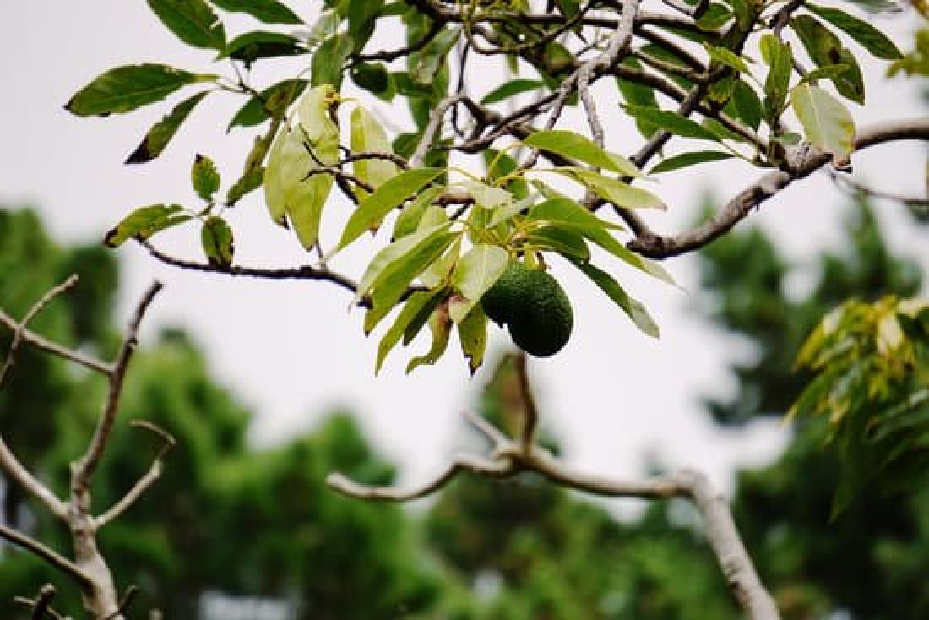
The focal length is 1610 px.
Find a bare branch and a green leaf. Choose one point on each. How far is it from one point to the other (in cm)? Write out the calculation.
Bare branch: at (112, 397), depth ≈ 189.7 cm
Green leaf: at (593, 232), depth ≈ 135.2 cm
Offset across the image ≈ 55.0 cm
Depth offset = 189.7 - 135.2 = 54.5 cm
Straight-line distance = sqrt(offset across the image^2 + depth offset^2) = sqrt(55.0^2 + 54.5^2) = 77.4 cm
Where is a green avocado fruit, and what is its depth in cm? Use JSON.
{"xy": [531, 310], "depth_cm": 146.4}
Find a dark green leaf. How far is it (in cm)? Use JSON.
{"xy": [129, 88], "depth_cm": 174.5}
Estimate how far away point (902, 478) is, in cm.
221.4
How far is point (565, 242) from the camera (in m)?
1.401
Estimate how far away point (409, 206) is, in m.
1.391
